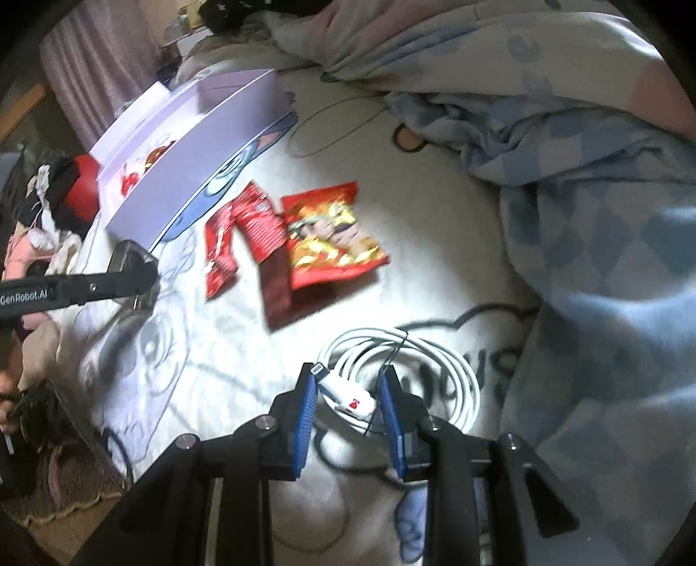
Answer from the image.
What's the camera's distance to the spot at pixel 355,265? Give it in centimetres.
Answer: Depth: 13.8 centimetres.
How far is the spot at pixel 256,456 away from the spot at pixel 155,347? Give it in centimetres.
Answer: Straight line: 16.5 centimetres.
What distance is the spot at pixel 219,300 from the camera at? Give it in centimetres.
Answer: 16.9 centimetres from the camera.
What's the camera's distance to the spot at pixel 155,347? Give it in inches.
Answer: It's about 6.6 inches away.
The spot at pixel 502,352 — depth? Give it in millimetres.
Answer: The depth is 117 millimetres.
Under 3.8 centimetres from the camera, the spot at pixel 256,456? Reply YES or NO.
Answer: NO.
